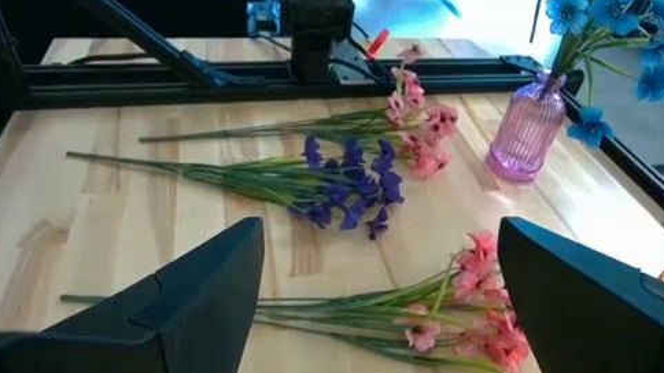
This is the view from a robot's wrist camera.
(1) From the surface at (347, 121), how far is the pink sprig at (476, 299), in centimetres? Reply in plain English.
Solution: Around 28.0 centimetres, point to point.
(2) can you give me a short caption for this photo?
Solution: a robot gripper above flower stems on a wooden table.
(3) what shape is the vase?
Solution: it's a rounded bottle shape that gets narrower toward the neck.
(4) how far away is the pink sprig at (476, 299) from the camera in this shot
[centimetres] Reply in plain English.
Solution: Depth: 36.0 centimetres.
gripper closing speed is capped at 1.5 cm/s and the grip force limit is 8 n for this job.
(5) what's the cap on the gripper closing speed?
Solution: 1.5 cm/s
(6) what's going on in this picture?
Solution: two dark gripper fingers reach over a light wooden table with pink and purple flower stems lying on it, and a ribbed vase holding blue flowers stands at the upper right.
